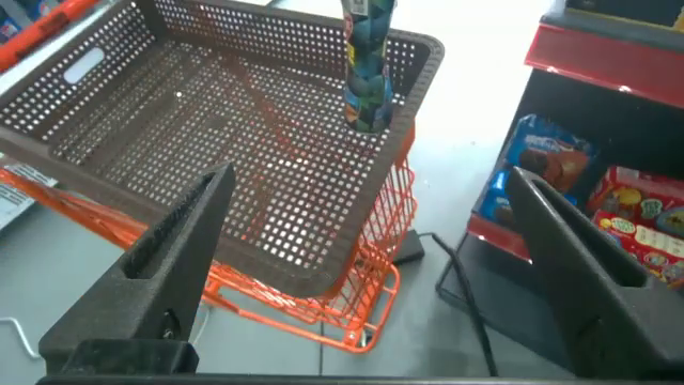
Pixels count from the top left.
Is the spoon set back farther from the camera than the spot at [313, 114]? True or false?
Spoon not found
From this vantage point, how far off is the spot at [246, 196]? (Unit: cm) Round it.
44
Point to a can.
[368, 65]
